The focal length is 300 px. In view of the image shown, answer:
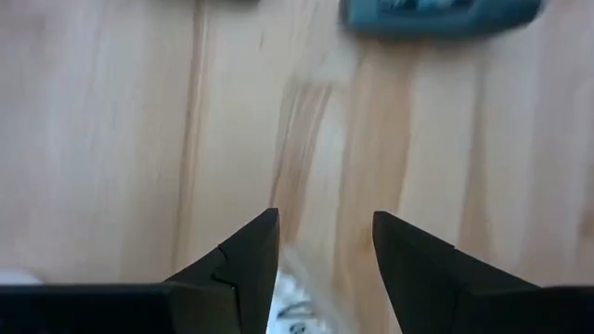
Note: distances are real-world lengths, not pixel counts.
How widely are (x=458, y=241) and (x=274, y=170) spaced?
0.130 m

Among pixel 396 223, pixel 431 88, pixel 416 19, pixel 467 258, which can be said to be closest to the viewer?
pixel 467 258

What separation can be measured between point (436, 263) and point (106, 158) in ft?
0.598

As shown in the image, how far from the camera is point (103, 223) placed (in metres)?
0.175

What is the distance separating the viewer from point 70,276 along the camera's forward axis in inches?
6.82

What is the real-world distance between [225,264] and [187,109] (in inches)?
5.39

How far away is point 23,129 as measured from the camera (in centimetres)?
17.0

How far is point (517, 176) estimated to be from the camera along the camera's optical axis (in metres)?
0.202

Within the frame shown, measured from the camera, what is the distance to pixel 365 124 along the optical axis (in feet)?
0.626

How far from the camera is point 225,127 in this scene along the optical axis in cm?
18.2

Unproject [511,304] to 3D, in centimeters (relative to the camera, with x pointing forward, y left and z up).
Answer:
(4.6, -3.3, -2.1)

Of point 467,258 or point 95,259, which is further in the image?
point 95,259

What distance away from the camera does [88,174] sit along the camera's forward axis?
174 mm

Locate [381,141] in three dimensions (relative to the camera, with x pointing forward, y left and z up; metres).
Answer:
(0.192, -0.053, 0.018)

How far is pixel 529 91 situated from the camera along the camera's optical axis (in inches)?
7.97

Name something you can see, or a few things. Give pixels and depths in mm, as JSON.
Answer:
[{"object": "small white packet", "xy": [296, 306], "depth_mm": 177}]

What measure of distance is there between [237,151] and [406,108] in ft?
0.366

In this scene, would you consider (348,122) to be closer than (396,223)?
No
